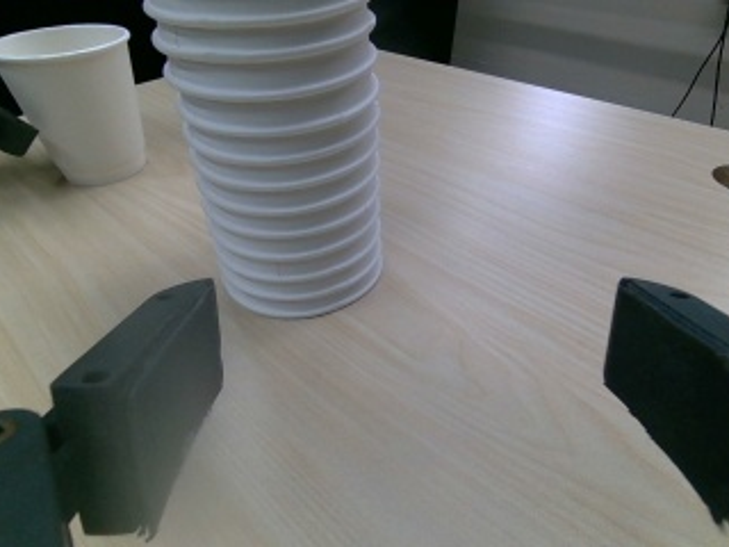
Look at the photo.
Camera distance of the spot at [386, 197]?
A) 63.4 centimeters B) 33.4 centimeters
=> B
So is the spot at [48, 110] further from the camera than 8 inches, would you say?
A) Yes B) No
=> A
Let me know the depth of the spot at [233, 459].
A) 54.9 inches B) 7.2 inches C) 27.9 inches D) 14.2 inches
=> B
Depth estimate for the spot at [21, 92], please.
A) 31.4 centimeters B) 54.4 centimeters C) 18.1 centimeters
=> A
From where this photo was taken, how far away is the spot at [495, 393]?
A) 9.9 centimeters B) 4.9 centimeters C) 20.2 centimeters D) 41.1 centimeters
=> C
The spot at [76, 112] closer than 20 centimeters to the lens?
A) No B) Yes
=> A
